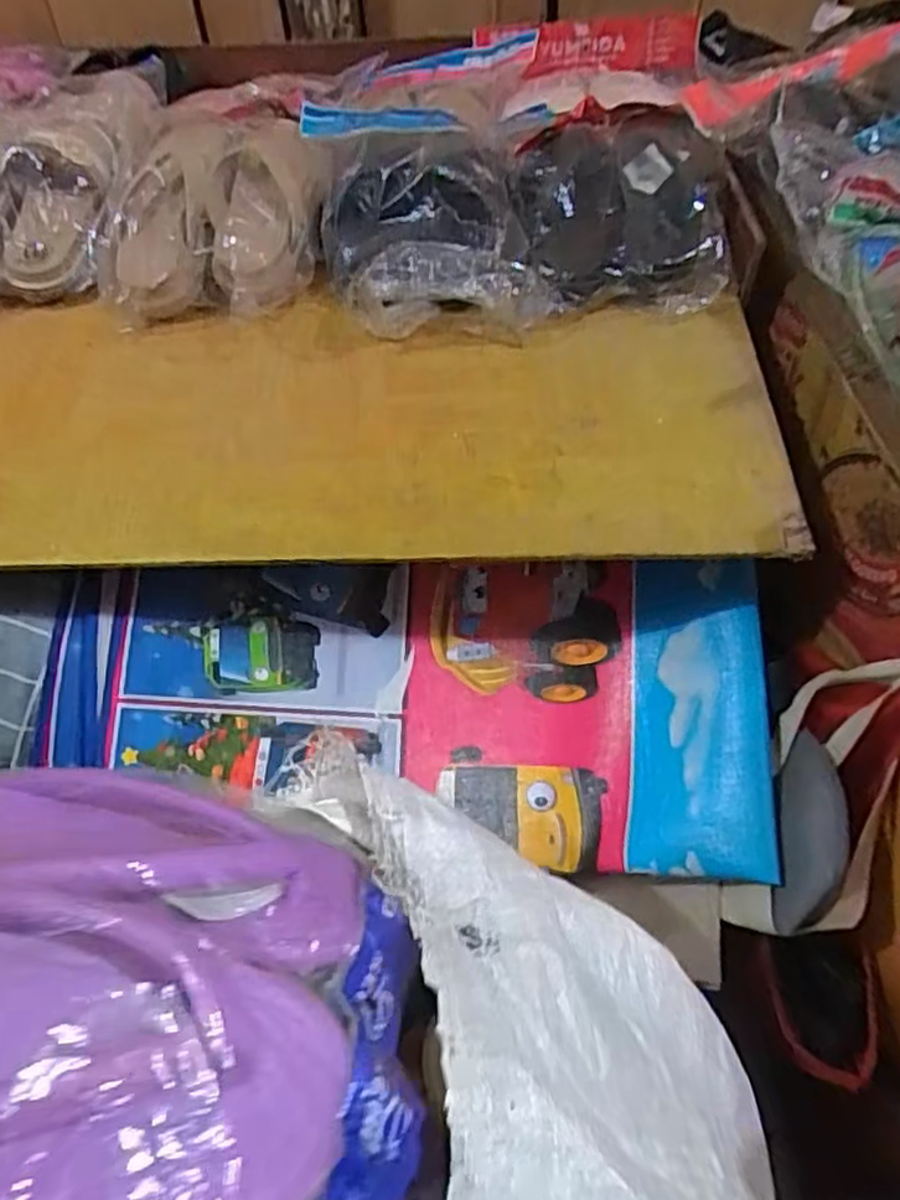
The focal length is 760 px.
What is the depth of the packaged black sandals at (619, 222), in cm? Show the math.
Edges: (511, 207), (721, 207)
Physical span ≈ 20.4 cm
Span in pixels = 721 - 511 = 210 px
Distance from the camera = focal length * physical span / span in pixels = 760 * 20.4 / 210 = 73.8 cm
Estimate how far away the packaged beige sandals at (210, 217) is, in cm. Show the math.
Edges: (104, 226), (317, 226)
Physical span ≈ 21.2 cm
Span in pixels = 317 - 104 = 213 px
Distance from the camera = focal length * physical span / span in pixels = 760 * 21.2 / 213 = 75.6 cm
